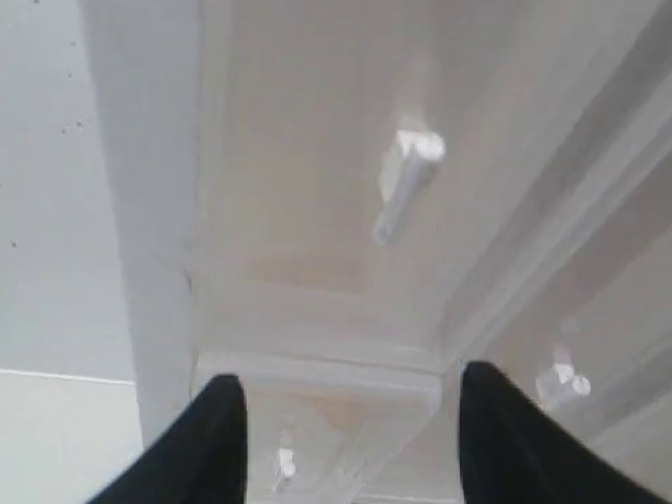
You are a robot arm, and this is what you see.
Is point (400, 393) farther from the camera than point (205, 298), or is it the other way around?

Point (400, 393).

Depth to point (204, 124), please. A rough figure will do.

5 in.

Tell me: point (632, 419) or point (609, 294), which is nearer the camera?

Point (609, 294).

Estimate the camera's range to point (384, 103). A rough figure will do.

5 in.

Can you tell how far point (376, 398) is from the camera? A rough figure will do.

9 in.

